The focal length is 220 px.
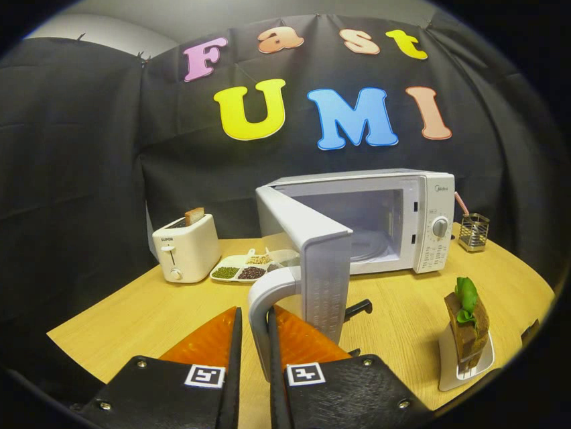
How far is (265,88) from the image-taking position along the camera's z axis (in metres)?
0.78

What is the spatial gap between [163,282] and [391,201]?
2.057ft

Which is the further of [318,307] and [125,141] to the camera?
[125,141]

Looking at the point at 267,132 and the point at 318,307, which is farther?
the point at 267,132

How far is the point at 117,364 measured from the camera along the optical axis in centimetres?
18.0

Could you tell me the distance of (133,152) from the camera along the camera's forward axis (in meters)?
0.83

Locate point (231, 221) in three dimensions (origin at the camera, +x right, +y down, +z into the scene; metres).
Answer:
(-0.225, 0.035, 0.900)

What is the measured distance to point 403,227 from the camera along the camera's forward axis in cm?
40.9

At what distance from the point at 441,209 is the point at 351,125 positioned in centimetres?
55.2

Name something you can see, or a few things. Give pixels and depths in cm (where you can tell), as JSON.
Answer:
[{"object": "food", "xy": [466, 324]}, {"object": "door handle", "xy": [264, 307], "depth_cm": 12.7}, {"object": "small white plate", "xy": [450, 368]}, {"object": "microwave", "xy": [410, 213], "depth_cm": 39.6}, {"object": "bench", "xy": [142, 321], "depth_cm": 31.6}]

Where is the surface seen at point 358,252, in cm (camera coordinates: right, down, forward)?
(17.6, 10.2, 49.8)

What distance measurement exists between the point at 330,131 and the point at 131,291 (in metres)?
0.90

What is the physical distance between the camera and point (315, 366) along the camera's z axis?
0.217ft

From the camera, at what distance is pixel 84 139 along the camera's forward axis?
0.55 metres

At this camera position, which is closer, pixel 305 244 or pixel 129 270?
pixel 305 244

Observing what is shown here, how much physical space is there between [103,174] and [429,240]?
3.633 feet

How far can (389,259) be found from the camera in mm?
444

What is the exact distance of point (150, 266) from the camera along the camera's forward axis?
2.966 feet
